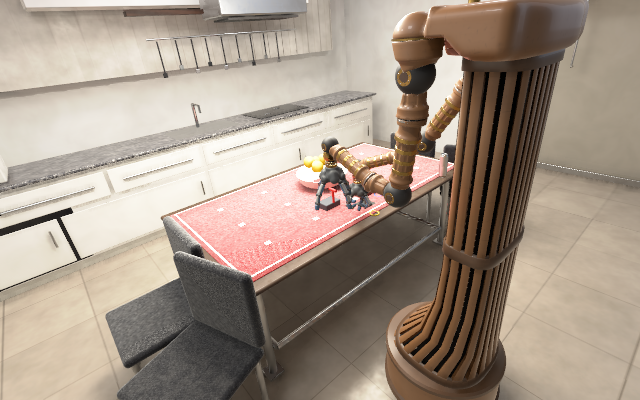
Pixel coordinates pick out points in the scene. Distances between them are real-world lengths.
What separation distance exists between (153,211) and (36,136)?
1493mm

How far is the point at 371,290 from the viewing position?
8.270 feet

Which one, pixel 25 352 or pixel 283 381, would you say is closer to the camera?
pixel 283 381

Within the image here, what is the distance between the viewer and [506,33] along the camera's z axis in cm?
77.3

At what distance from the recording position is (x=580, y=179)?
3905mm

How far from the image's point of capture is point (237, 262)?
1.727 metres

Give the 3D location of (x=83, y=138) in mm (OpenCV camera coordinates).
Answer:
(-2660, -692, 3691)

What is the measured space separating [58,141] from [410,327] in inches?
157.52

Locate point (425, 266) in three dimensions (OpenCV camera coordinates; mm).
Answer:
(875, 551, 2721)

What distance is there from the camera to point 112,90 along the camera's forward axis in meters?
3.738

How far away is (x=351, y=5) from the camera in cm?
539.6

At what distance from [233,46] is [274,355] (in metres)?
3.836

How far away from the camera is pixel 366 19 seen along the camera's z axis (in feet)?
17.305

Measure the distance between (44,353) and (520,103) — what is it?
3.071m

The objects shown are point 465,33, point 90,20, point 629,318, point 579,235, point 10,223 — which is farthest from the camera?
point 90,20

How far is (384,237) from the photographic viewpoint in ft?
10.330

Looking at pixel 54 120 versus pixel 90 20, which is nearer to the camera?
pixel 90 20

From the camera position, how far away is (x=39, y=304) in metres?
2.686

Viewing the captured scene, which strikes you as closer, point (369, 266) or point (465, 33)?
point (465, 33)

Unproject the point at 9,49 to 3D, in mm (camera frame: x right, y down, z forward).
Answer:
(-2796, -1355, 2955)

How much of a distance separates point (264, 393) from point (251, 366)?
295 mm

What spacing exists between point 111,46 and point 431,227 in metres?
3.785

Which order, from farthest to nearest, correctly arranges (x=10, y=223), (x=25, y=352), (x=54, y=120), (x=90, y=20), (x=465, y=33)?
(x=54, y=120)
(x=90, y=20)
(x=10, y=223)
(x=25, y=352)
(x=465, y=33)
